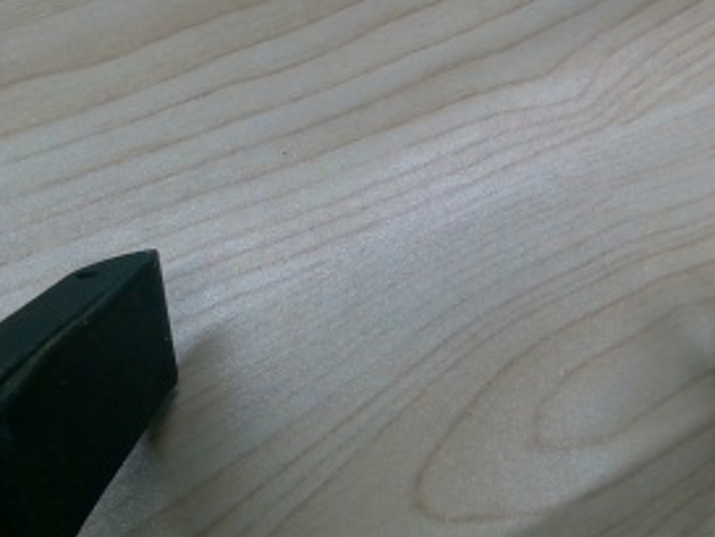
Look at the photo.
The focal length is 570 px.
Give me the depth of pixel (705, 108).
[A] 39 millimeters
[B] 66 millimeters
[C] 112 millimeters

C

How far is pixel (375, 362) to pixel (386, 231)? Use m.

0.025 meters.

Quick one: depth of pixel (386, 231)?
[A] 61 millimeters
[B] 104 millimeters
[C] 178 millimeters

B

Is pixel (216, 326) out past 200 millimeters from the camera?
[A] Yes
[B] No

B

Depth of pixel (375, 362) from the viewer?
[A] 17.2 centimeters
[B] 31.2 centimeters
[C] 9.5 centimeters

C

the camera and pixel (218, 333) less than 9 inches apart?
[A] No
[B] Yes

B

